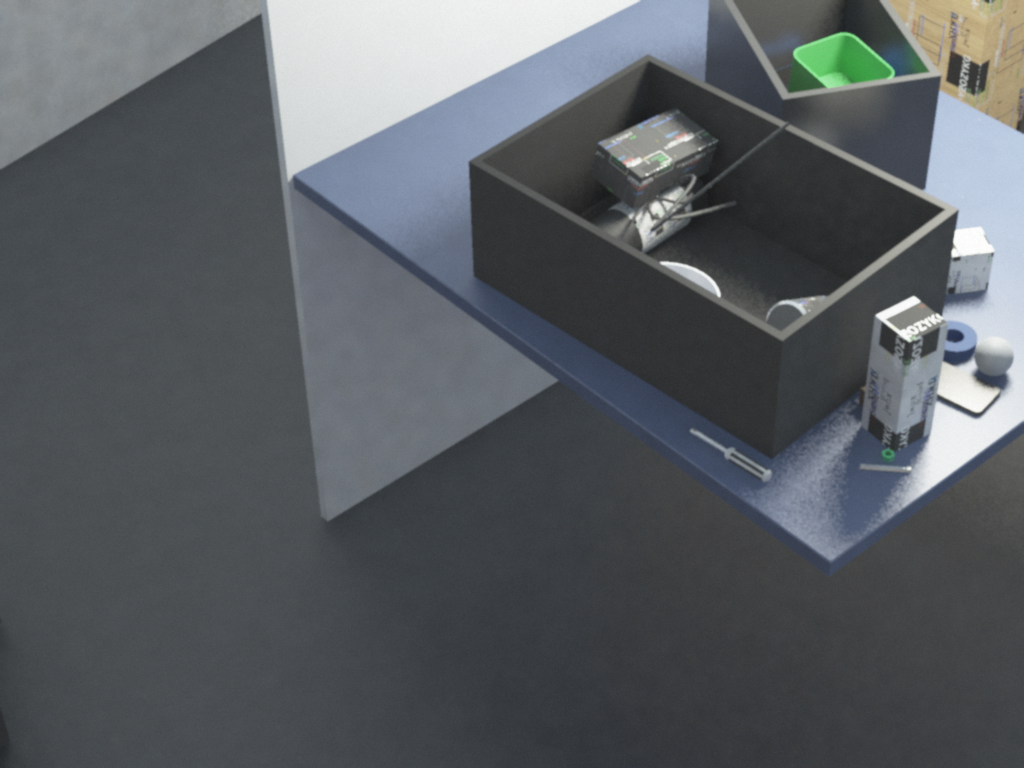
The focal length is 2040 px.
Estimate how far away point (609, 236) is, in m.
2.899
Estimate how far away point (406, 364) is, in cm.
386.3
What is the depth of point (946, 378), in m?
2.976
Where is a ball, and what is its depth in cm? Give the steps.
Location: (994, 356)
Edge pixels: (974, 356), (1013, 356)
Size in the image = 1013 - 974 = 39 px
True size ≈ 5.5 cm
Distance from the camera = focal length * true size / size in the image = 2040 * 5.5 / 39 = 287.7 cm
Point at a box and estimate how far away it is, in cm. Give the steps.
Location: (653, 157)
Edge pixels: (601, 182), (705, 131)
Size in the image = sqrt((705 - 601)^2 + (182 - 131)^2) = 116 px
True size ≈ 19.0 cm
Distance from the camera = focal length * true size / size in the image = 2040 * 19.0 / 116 = 334.1 cm
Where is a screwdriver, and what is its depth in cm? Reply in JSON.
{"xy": [737, 458], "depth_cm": 284.7}
